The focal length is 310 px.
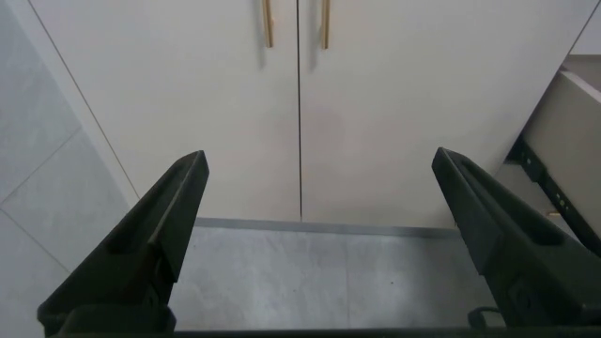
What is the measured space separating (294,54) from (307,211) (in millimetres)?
404

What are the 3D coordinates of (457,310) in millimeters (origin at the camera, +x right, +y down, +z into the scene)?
(387, 339, 725)

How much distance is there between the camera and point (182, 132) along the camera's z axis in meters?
0.611

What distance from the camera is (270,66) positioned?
0.498 meters

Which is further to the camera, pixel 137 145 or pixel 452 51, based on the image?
pixel 137 145

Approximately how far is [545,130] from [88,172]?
0.893 meters

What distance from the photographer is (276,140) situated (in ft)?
1.998

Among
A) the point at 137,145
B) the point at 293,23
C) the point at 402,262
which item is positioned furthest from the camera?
the point at 402,262

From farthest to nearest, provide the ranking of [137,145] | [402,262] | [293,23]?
[402,262] → [137,145] → [293,23]

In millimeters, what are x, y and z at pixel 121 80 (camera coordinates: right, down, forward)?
(-319, -163, 538)

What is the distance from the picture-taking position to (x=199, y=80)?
1.724 ft

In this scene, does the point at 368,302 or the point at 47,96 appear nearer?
the point at 47,96

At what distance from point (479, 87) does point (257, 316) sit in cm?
67.6

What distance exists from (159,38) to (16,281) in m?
0.468

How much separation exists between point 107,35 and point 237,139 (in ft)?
0.900

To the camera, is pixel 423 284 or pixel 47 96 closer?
pixel 47 96

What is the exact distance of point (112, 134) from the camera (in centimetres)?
63.0

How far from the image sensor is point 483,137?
0.564 metres

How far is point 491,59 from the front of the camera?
462mm

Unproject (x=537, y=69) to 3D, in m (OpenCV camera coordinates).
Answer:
(0.375, -0.160, 0.466)

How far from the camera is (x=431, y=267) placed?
32.11 inches

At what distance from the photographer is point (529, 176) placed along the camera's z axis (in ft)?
1.792

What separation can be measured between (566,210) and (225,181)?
0.638 m
